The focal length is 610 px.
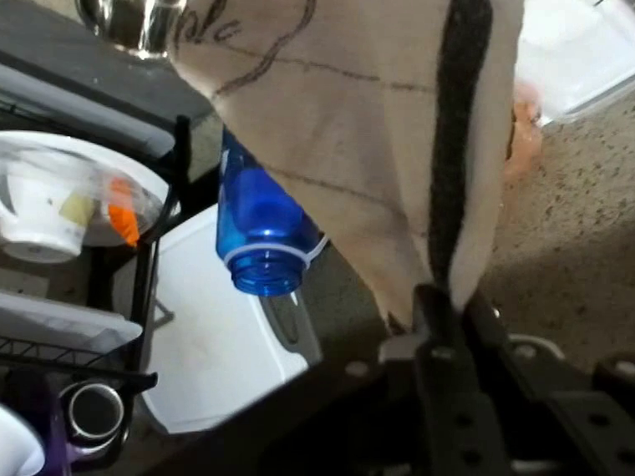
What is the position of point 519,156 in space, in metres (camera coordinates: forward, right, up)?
(0.671, 0.222, 0.089)

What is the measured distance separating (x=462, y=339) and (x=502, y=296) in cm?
62.7

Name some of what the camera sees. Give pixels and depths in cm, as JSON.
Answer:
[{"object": "towel", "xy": [373, 116], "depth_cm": 16.8}]

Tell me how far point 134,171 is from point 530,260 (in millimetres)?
470

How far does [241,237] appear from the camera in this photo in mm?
533

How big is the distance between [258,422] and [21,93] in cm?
64.8

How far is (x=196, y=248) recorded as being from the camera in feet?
2.282

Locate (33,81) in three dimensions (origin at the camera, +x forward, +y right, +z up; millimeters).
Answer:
(644, -291, 160)

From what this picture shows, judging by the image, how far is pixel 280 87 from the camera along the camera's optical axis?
7.16 inches

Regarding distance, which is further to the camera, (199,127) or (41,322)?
(199,127)

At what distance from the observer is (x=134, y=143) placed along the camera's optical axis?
28.81 inches

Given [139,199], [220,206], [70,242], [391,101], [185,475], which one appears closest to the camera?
[185,475]

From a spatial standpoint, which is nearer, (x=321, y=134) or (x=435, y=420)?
(x=435, y=420)

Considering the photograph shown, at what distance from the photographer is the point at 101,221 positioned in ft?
2.482

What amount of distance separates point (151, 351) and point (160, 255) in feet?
0.428

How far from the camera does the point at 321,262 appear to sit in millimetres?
1048

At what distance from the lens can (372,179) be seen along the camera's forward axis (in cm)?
16.7

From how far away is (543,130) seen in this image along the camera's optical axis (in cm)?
75.3
